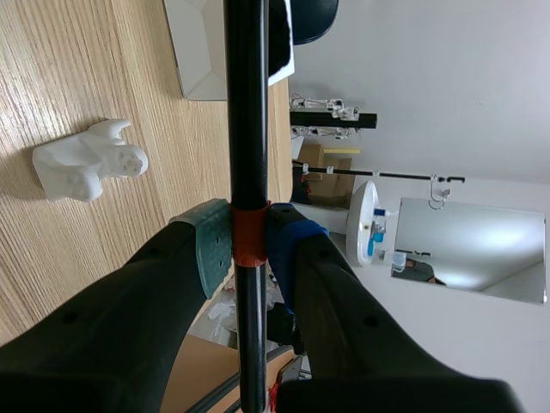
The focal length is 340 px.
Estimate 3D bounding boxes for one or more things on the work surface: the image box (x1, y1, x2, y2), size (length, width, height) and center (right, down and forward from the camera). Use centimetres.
white plastic part: [33, 120, 148, 202]; [7.5, 3.4, 6.0]; [-13.4, -3.6, 25.0] cm

